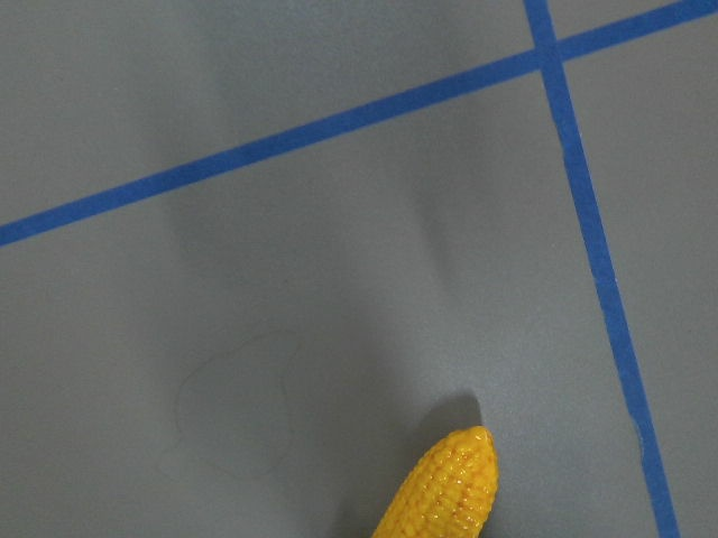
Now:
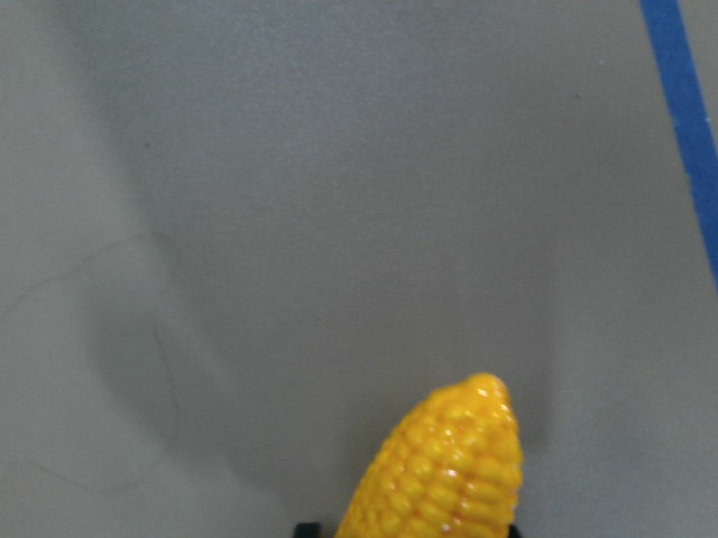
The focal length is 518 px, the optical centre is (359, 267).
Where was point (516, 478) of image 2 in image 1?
[494, 487]
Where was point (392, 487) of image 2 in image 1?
[424, 487]
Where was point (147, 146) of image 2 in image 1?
[285, 281]
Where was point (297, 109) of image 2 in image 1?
[373, 264]
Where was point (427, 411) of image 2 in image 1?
[446, 446]
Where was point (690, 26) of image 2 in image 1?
[606, 226]
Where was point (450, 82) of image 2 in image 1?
[463, 253]
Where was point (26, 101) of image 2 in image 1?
[217, 253]
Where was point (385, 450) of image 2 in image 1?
[420, 465]
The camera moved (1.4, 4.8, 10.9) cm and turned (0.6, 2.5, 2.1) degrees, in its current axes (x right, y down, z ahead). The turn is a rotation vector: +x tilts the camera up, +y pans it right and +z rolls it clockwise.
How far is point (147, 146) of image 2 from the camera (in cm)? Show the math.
In image 1: (285, 281)
Lens distortion: small
Without the rotation = (285, 281) rotated by (-0.6, -2.5, -2.1) degrees = (262, 290)
Disparity in y = 290 − 146 = 144 px
Pixels from centre = 290 − 267 = 23 px
Depth = (focal length × move down − pixels from centre × move ahead) ÷ disparity = (518 × 4.8 − 23 × 10.9) ÷ 144 = (2486.4 − 250.7) ÷ 144 = 2235.7 ÷ 144 = 15.5 cm
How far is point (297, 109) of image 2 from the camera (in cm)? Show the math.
In image 1: (373, 264)
Lens distortion: small
Without the rotation = (373, 264) rotated by (-0.6, -2.5, -2.1) degrees = (350, 269)
Disparity in y = 269 − 109 = 160 px
Pixels from centre = 269 − 267 = 2 px
Depth = (focal length × move down − pixels from centre × move ahead) ÷ disparity = (518 × 4.8 − 2 × 10.9) ÷ 160 = (2486.4 − 21.8) ÷ 160 = 2464.6 ÷ 160 = 15.4 cm
